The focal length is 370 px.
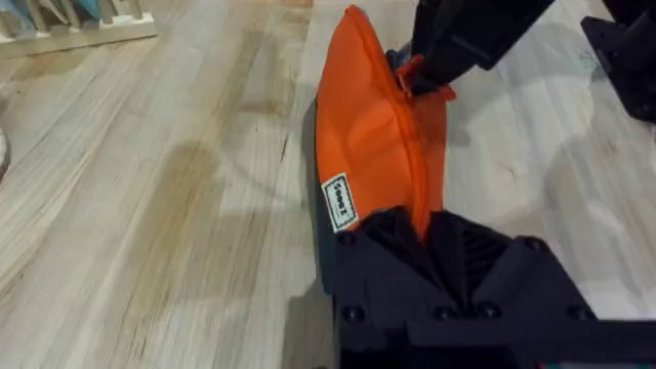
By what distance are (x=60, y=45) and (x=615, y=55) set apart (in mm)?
625

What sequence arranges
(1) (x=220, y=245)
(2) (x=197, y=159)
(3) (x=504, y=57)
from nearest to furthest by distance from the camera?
(1) (x=220, y=245), (2) (x=197, y=159), (3) (x=504, y=57)

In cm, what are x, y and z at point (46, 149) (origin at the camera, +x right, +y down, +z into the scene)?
(-20.4, -2.9, 27.3)

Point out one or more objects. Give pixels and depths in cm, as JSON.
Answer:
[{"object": "white rack", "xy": [71, 21], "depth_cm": 31.9}]

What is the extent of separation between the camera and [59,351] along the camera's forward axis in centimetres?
20.4

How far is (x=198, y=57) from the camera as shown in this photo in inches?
14.03

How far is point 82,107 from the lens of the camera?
30.0cm

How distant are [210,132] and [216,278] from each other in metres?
0.13

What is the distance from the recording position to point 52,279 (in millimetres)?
224

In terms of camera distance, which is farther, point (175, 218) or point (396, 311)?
point (175, 218)

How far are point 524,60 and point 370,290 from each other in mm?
454

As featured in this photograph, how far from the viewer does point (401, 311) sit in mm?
106

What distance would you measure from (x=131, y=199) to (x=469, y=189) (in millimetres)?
269

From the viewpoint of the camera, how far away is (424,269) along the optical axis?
123mm

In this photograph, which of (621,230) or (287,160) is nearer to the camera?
(287,160)

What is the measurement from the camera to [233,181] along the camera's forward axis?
0.935 ft

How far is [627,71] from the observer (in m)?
0.46

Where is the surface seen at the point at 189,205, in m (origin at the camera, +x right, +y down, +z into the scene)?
(-0.097, 0.012, 0.267)
